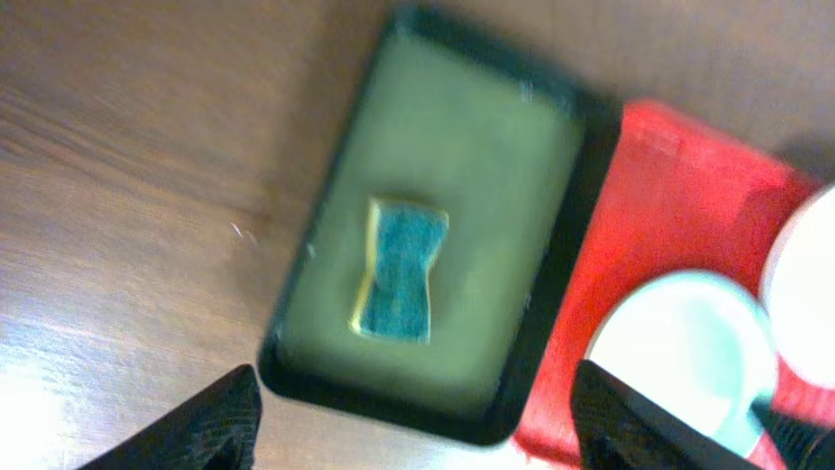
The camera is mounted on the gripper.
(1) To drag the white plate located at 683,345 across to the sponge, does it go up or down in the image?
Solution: Up.
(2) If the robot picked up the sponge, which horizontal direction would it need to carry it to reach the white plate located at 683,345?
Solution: Right.
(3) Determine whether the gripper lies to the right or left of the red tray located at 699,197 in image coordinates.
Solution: Left.
